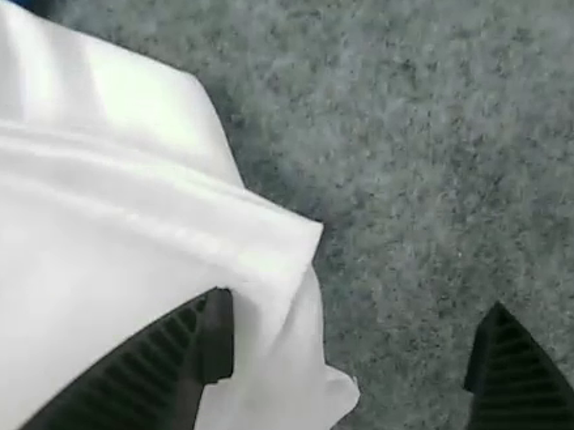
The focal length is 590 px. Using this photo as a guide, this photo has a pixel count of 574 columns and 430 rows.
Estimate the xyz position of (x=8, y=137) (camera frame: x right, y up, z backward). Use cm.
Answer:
(-5.5, 1.5, -11.6)

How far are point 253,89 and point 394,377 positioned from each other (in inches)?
3.60

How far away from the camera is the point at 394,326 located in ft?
0.560

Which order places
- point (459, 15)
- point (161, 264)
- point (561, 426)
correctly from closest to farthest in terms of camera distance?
point (561, 426) < point (161, 264) < point (459, 15)

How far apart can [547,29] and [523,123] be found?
27 millimetres

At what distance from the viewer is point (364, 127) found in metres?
0.161

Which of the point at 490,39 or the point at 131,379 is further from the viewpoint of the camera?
the point at 490,39

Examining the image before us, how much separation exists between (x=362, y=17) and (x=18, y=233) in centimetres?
10.1

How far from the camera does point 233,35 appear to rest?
0.497ft

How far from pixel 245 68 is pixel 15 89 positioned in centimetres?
5.8

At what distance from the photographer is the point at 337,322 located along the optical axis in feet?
0.549

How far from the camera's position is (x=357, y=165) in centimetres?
16.2

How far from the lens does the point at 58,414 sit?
87mm

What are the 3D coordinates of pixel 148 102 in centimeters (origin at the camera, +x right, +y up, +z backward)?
(-3.0, 2.4, -12.7)

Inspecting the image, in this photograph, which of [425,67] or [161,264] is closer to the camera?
[161,264]

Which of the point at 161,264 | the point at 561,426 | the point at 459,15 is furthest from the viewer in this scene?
the point at 459,15

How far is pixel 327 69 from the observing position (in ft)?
0.516

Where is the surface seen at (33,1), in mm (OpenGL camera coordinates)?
(-61, 52, -141)

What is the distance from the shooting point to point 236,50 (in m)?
0.152

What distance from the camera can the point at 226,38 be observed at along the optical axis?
151 mm

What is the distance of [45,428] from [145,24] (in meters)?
0.101

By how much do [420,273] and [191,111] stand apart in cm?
8.2

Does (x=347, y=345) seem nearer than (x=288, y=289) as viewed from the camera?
No
